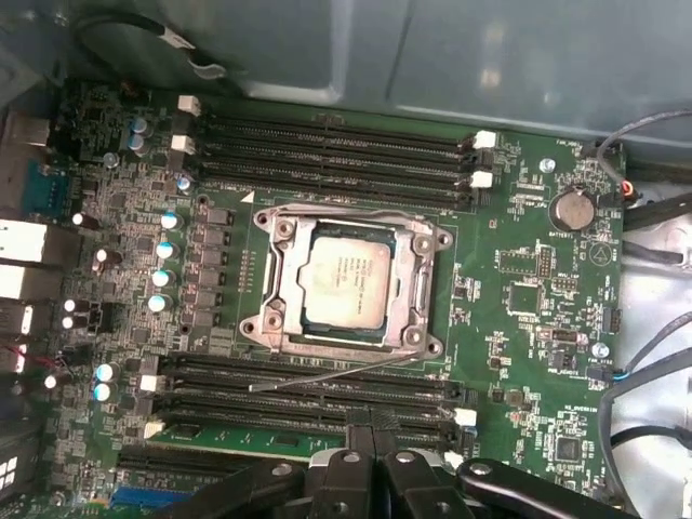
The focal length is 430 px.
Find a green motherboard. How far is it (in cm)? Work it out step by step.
Pixel: (513, 281)
Edges: (110, 305), (611, 356)
Apparent size = sqrt((611 - 110)^2 + (356 - 305)^2) = 504 px
Real size ≈ 26.2 cm
Distance from the camera = focal length * real size / apparent size = 430 * 26.2 / 504 = 22.4 cm
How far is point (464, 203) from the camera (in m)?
0.22
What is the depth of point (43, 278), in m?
0.20
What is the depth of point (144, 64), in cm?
20.6
